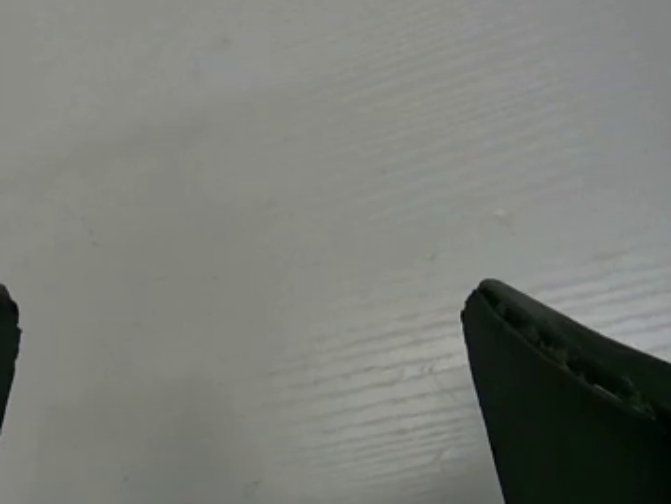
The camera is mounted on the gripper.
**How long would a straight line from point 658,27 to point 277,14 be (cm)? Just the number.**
12.2

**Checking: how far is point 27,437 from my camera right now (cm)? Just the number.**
22.6

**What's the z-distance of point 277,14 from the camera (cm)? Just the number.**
25.5

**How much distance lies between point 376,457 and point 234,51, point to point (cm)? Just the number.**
14.0

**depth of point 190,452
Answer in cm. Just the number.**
21.9

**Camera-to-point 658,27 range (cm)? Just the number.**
23.4

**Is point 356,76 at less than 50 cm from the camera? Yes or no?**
Yes

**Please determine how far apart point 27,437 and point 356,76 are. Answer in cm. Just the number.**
15.6

